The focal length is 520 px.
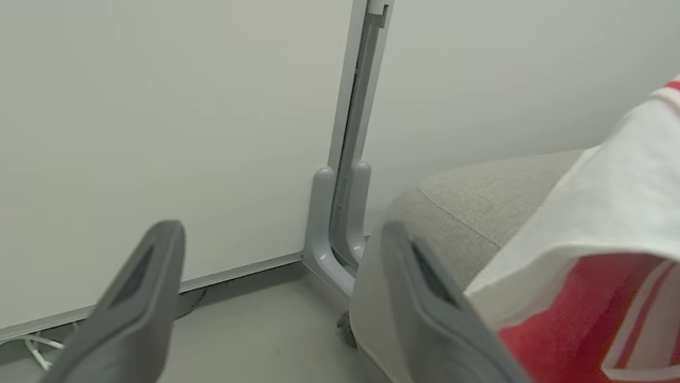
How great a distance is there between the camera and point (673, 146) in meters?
0.14

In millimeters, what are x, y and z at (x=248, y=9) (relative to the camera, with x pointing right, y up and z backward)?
(-116, 232, -651)

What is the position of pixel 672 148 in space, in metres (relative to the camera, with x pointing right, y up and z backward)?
(0.089, 0.012, -0.144)

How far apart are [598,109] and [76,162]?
3.692ft

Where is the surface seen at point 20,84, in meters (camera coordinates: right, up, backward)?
(-0.344, 0.116, -0.530)

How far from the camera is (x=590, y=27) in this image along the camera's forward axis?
106.9 centimetres

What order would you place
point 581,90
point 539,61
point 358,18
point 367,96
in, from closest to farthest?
1. point 358,18
2. point 367,96
3. point 539,61
4. point 581,90

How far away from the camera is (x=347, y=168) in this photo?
0.89m

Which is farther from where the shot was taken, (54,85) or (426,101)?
(426,101)

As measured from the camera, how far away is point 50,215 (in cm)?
61.0

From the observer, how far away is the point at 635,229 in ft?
0.44

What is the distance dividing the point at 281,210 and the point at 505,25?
51.0 centimetres

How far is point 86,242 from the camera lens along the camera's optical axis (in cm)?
65.4

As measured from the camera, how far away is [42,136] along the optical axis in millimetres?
567

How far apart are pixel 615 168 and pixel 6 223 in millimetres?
644

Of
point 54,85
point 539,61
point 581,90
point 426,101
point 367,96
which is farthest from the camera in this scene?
point 581,90

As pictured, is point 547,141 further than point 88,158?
Yes

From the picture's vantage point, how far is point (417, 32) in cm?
82.8

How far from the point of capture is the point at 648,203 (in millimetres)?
137

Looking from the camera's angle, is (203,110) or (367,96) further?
(367,96)

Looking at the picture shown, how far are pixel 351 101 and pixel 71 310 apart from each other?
0.52 m

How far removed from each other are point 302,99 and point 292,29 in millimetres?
105

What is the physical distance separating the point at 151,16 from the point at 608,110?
108.5 centimetres
